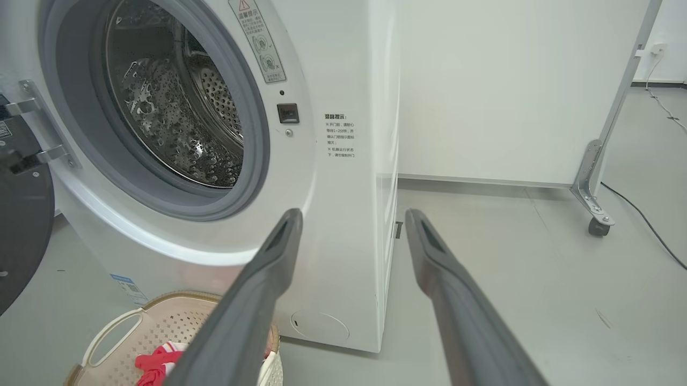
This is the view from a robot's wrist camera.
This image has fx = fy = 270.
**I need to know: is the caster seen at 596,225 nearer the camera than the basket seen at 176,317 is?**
No

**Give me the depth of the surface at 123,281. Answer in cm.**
About 56.2 cm

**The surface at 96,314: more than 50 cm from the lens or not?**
Yes

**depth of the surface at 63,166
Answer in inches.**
About 16.0 in

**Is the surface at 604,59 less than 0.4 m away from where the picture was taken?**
No

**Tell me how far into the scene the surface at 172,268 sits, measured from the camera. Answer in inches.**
About 18.8 in

